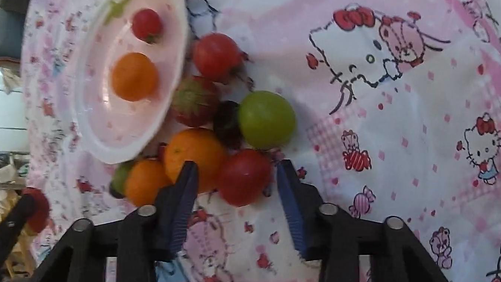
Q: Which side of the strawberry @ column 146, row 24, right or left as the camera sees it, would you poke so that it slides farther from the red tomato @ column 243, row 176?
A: Right.
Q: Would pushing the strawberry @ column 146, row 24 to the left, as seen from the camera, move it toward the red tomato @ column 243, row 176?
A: No.
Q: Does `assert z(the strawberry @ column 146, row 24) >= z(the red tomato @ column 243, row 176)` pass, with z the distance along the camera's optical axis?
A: Yes.
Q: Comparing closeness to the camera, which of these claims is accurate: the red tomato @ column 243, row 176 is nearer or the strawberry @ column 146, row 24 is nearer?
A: The red tomato is nearer.
